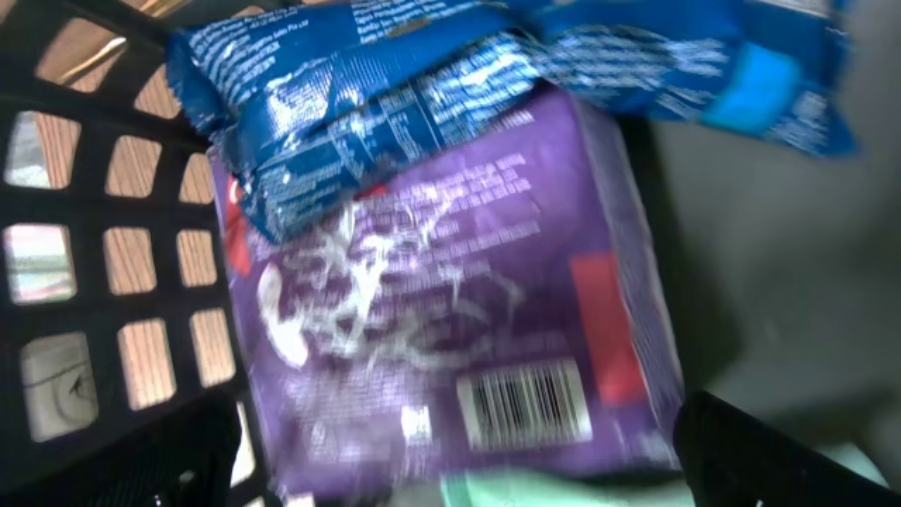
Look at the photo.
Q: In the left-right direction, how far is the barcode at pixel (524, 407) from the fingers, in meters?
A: right 0.019 meters
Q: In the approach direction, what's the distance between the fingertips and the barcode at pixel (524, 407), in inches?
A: 0.7 inches
